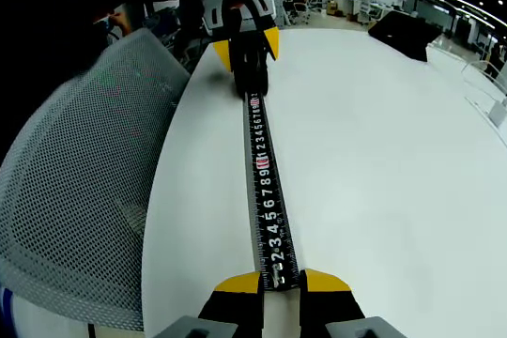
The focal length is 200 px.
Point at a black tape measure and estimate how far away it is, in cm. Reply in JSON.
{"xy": [279, 268], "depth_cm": 11.7}
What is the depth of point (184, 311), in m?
0.11
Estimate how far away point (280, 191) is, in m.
0.16
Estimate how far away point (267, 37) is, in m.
0.22
